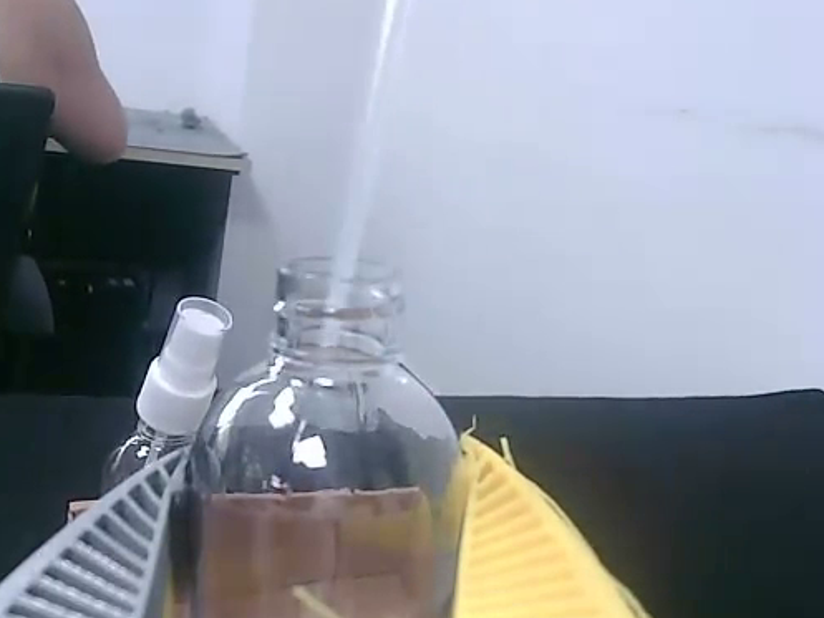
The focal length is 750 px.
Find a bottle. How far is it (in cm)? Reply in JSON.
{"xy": [324, 459], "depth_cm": 10.4}
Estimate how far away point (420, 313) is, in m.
1.221
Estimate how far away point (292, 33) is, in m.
1.479
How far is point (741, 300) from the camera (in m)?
0.744
